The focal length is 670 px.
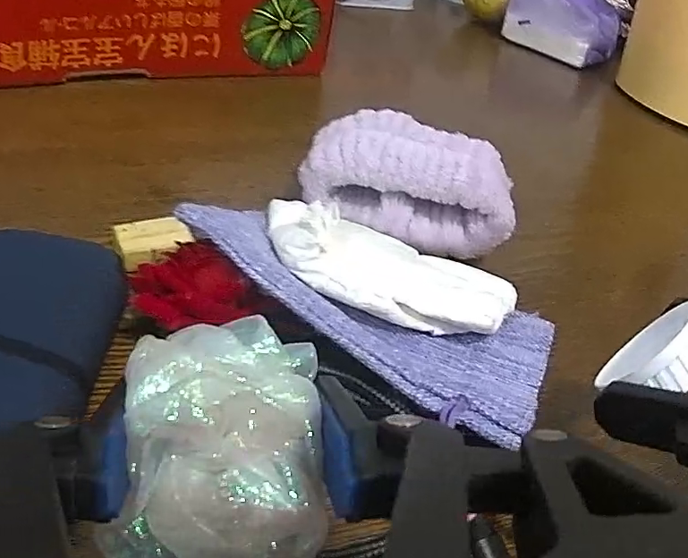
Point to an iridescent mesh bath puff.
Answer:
(220, 420)

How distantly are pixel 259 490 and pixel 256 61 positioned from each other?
39.9 centimetres

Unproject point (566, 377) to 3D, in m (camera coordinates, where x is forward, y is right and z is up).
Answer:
(0.271, 0.095, -0.042)

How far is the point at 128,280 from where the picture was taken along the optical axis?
239mm

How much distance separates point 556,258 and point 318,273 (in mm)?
159

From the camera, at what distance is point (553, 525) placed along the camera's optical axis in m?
0.078

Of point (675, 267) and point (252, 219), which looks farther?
point (675, 267)

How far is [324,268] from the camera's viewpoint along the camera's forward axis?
24.5 cm

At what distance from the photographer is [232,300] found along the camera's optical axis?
0.762 feet

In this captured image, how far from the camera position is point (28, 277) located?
21.6 centimetres

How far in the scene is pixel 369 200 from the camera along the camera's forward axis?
312mm

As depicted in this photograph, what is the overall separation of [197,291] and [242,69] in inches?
11.00

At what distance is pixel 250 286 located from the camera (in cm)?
23.4

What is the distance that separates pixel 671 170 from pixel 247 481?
1.532 ft

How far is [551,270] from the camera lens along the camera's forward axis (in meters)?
0.332

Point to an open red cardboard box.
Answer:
(99, 40)

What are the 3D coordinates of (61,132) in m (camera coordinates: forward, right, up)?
(0.361, -0.165, 0.086)

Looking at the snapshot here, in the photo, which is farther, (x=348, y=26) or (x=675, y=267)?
(x=348, y=26)

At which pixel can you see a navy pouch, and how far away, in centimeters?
(14,340), 19.1 centimeters

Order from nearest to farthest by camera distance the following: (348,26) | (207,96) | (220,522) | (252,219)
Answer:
(220,522), (252,219), (207,96), (348,26)
